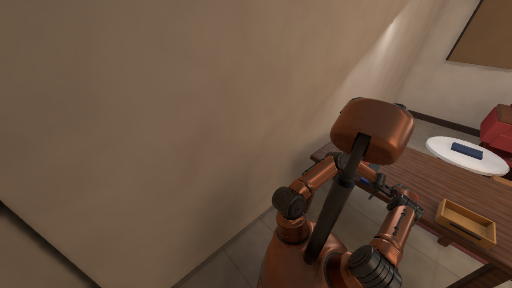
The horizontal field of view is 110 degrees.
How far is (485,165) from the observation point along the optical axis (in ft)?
6.40

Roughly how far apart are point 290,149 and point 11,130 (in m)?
1.58

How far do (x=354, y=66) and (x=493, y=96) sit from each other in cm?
365.8

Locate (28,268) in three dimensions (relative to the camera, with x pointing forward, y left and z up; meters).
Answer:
(0.560, 0.702, -0.384)

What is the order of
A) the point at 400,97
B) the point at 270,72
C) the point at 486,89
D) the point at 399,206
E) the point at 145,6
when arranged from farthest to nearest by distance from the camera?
the point at 400,97 → the point at 486,89 → the point at 270,72 → the point at 399,206 → the point at 145,6

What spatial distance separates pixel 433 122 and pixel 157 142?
17.740 ft

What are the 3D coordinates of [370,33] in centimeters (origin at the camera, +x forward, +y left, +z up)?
(177.9, -112.3, 108.4)

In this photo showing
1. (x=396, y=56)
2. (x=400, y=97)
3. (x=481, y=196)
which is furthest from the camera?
(x=400, y=97)

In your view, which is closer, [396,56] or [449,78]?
[396,56]

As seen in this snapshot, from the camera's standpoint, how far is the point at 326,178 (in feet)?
2.68

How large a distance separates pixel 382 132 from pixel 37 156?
0.94 m

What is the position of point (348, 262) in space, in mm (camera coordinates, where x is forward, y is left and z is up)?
(617, -315, -403)

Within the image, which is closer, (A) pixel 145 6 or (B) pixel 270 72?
(A) pixel 145 6

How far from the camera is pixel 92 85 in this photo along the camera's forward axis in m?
0.57

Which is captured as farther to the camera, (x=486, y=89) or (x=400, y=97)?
(x=400, y=97)

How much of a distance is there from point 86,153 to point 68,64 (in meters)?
0.29

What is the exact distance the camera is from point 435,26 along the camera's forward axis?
3.54m

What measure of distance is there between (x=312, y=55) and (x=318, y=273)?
4.196ft

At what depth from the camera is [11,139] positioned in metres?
0.50

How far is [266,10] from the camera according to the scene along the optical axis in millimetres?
870

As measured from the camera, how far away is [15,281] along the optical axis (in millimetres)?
494

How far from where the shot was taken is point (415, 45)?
3.32 metres

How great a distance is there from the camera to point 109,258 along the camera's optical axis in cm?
88.8
